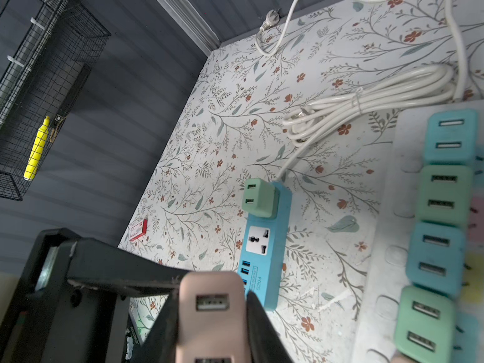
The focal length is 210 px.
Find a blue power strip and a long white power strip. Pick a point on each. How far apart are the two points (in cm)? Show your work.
Blue power strip: pixel (261, 261), depth ≈ 27.7 cm
Long white power strip: pixel (369, 360), depth ≈ 17.5 cm
Gap across the image ≈ 7.9 cm
Depth gap = 27.7 - 17.5 = 10.2 cm
Distance = √(gap across the image² + depth gap²) = √(7.9² + 10.2²) = 12.9 cm
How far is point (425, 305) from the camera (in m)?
0.137
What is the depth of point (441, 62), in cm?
24.2
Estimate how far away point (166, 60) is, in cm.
65.8
